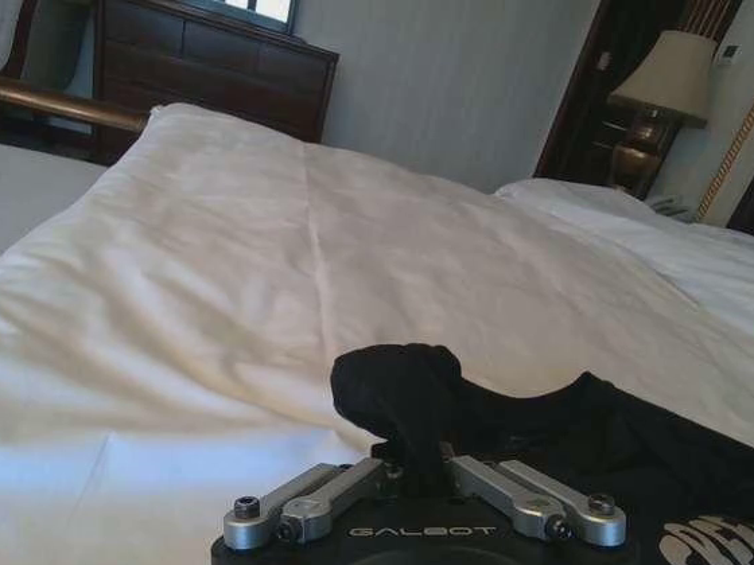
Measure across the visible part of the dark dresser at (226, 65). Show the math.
Physical size ≈ 113.0 cm
Opposite edges: (96, 41), (332, 85)
Size in pixels = √((332 − 96)² + (85 − 41)²) = 240 px
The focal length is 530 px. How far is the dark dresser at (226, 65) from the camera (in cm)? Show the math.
Depth = focal length × physical size / size in pixels = 530 × 113.0 / 240 = 249.5 cm
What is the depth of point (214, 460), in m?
0.29
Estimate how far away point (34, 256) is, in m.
0.46
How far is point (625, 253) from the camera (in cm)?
116.1
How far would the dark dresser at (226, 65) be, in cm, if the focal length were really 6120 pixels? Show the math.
Depth = focal length × physical size / size in pixels = 6120 × 113.0 / 240 = 2881.5 cm
